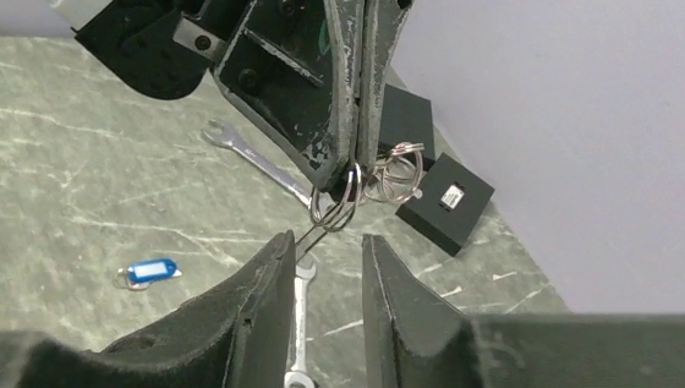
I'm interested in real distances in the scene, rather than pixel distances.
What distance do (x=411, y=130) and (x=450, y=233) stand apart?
199mm

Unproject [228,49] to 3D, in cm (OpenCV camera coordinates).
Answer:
(-4.2, -5.4, 19.6)

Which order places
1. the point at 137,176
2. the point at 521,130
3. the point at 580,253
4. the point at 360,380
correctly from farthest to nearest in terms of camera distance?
the point at 521,130 > the point at 580,253 > the point at 137,176 > the point at 360,380

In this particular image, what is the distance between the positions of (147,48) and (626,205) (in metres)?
0.61

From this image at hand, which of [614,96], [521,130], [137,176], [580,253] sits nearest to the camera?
[137,176]

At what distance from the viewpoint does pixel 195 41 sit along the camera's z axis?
20.1 cm

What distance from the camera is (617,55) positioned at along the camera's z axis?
25.59 inches

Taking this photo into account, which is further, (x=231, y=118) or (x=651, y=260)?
(x=231, y=118)

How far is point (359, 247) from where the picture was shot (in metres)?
0.67

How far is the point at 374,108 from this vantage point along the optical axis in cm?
16.1

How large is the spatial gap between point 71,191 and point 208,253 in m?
0.16

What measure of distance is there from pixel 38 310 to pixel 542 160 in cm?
64.5

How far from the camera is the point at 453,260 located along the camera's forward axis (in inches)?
28.47

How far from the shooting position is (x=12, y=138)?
588 mm

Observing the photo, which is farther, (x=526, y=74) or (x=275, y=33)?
(x=526, y=74)

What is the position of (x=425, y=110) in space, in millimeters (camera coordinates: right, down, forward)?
(140, -141, 891)

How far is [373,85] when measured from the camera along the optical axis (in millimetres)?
164

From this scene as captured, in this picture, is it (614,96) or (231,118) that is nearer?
(614,96)

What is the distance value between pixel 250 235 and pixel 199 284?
0.09 m

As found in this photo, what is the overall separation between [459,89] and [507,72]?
0.10 meters

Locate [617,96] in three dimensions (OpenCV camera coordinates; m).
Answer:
(0.346, -0.123, 0.656)

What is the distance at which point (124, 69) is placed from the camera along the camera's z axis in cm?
29.7

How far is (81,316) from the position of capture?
49.3 cm
